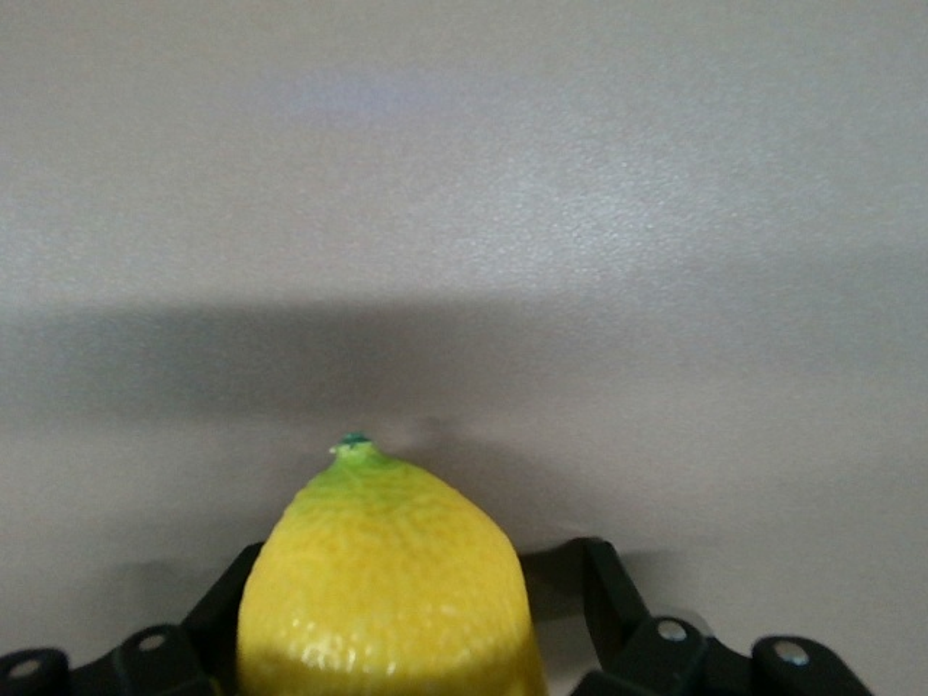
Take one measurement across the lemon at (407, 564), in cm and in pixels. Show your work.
True span: about 5.4 cm
Edges: (255, 564), (518, 564)
Span in pixels = 518 - 255 = 263 px
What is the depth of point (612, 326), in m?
0.138
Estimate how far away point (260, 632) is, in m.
0.101
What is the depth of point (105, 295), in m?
0.135
